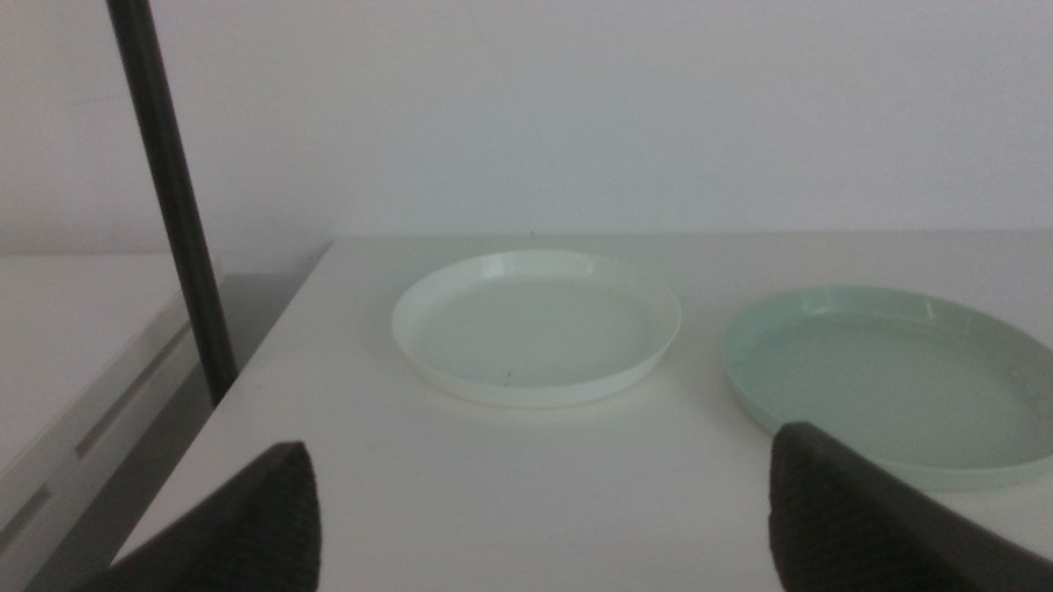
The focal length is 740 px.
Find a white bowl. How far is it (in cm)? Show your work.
Pixel: (538, 323)
Endpoints: (390, 328), (680, 328)
Size in pixels = 680 - 390 = 290 px
Physical size ≈ 19.0 cm
Depth = focal length · physical size / size in pixels = 740 · 19.0 / 290 = 48.5 cm
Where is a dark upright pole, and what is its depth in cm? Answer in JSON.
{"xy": [173, 188], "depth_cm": 41.9}
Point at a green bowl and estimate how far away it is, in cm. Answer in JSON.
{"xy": [897, 379], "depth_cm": 45.6}
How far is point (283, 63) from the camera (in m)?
0.601
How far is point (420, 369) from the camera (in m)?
0.450
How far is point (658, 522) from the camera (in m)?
0.351
